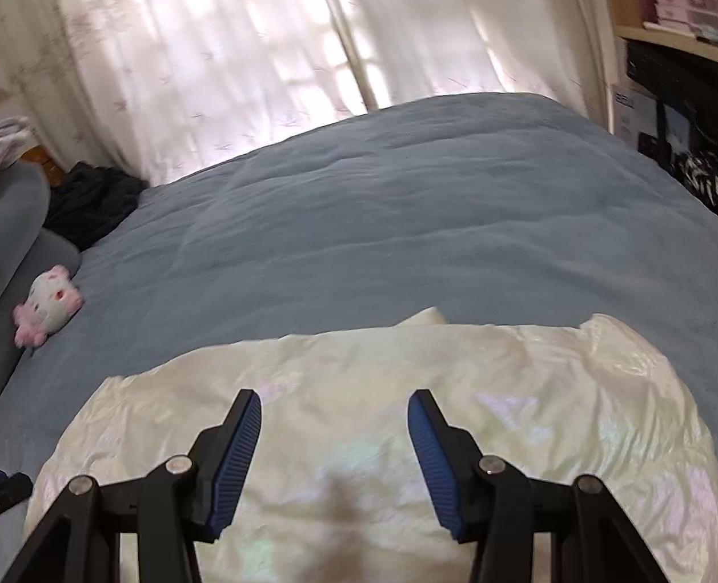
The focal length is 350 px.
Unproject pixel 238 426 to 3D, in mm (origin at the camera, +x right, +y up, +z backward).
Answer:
(-36, -41, -97)

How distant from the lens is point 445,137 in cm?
70.3

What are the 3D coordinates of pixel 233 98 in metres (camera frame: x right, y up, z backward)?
(-0.424, 0.682, -1.044)

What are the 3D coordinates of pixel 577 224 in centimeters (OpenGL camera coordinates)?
(29.0, 9.2, -39.8)

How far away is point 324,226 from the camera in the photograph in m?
0.549

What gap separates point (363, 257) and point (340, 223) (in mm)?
105

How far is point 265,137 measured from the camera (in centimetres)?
115.7

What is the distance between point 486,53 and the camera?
2.918ft

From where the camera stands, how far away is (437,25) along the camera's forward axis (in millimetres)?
841

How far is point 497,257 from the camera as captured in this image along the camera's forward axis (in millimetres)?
392

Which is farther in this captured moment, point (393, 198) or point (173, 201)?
point (173, 201)

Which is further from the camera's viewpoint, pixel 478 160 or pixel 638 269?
pixel 478 160

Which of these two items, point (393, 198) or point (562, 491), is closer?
point (562, 491)

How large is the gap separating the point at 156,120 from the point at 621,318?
4.748 ft

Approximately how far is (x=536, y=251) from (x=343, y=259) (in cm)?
25.0

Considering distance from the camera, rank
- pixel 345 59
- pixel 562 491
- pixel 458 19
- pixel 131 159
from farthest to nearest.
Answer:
pixel 131 159 → pixel 345 59 → pixel 458 19 → pixel 562 491

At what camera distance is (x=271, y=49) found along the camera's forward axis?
0.936 metres

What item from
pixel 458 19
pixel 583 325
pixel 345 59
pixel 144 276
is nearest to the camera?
pixel 583 325

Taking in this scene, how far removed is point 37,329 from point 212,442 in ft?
2.843

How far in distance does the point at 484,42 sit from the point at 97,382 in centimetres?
132.2

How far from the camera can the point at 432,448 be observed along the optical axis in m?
0.090

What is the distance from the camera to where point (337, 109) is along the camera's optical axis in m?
1.102

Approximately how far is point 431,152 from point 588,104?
0.682 metres
